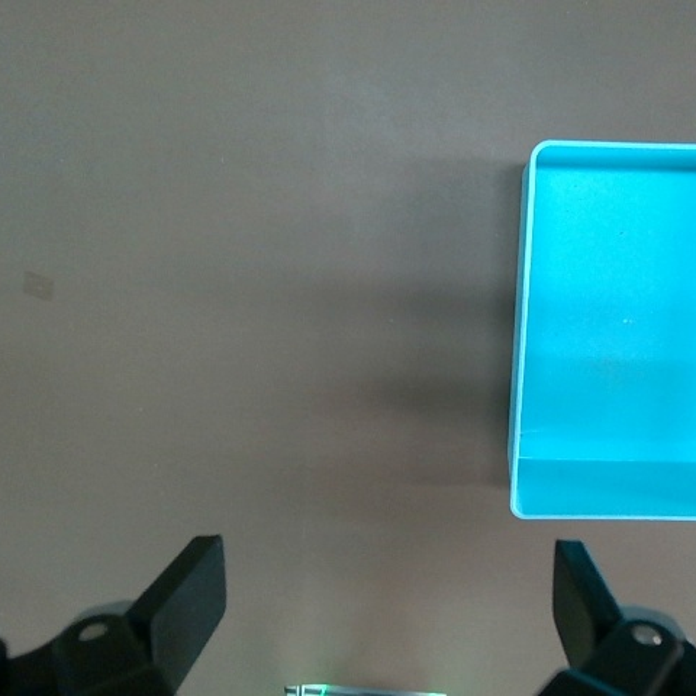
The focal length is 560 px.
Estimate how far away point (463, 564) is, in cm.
62.9
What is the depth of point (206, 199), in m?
0.535
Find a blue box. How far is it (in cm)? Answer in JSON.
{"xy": [674, 260], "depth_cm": 53.9}
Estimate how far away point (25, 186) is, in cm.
53.5
